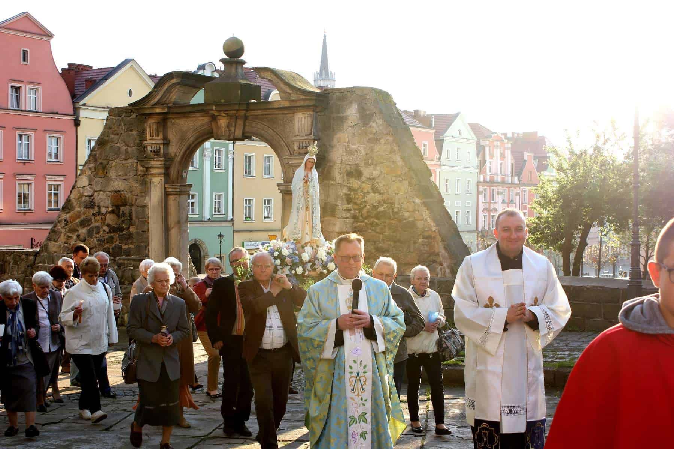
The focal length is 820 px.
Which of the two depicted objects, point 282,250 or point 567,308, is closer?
point 567,308

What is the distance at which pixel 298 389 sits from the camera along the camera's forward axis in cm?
971

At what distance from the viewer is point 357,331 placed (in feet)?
17.8

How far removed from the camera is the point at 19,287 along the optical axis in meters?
7.61

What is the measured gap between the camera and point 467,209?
6831 cm

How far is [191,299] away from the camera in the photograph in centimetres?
831

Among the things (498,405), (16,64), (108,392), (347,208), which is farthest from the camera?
(16,64)

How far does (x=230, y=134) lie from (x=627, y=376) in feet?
38.7

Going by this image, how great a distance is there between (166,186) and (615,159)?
24662mm

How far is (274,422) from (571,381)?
4329 mm

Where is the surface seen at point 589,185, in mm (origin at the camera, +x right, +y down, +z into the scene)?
(10551, -1637, 34469)

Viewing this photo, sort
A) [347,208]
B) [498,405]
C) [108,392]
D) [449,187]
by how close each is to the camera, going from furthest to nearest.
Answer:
1. [449,187]
2. [347,208]
3. [108,392]
4. [498,405]

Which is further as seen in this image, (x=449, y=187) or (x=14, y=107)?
(x=449, y=187)

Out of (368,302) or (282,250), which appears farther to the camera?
(282,250)

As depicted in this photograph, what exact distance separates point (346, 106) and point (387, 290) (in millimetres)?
7980

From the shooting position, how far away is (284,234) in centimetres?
1124

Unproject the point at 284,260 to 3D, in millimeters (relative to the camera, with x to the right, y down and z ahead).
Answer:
(-609, 425, 9602)

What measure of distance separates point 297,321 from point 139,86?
143 ft

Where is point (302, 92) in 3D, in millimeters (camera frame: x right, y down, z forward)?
(-544, -2095, 13078)

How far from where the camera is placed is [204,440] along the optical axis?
7.31m

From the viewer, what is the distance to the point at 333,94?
13336mm

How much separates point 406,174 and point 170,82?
459cm

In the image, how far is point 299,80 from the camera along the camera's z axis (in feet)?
44.7
